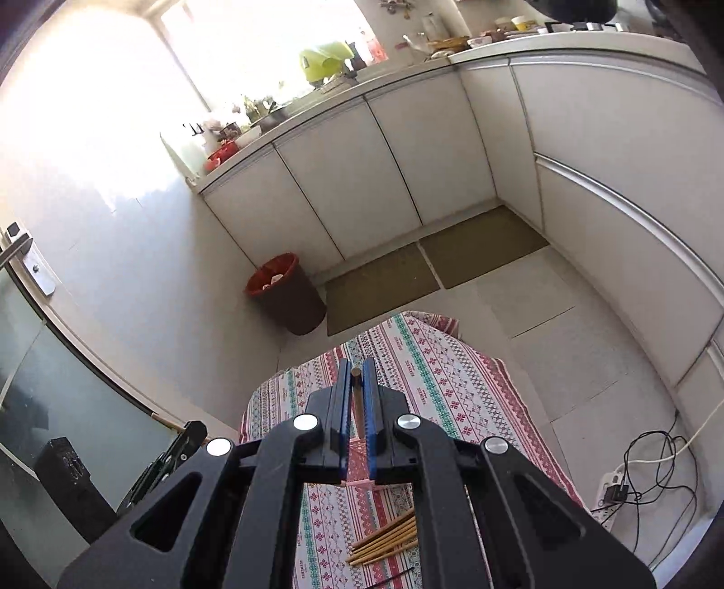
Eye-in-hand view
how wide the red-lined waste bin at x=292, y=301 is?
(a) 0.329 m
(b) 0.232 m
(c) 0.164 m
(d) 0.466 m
(b)
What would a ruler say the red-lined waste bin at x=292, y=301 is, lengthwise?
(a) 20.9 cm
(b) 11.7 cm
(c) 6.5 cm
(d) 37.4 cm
(d)
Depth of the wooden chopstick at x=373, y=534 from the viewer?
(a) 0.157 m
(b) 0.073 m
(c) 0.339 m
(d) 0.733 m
(c)
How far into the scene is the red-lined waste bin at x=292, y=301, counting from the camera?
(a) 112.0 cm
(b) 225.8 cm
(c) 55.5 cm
(a)
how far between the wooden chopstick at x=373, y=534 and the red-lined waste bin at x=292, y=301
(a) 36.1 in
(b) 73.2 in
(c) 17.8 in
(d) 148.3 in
(a)
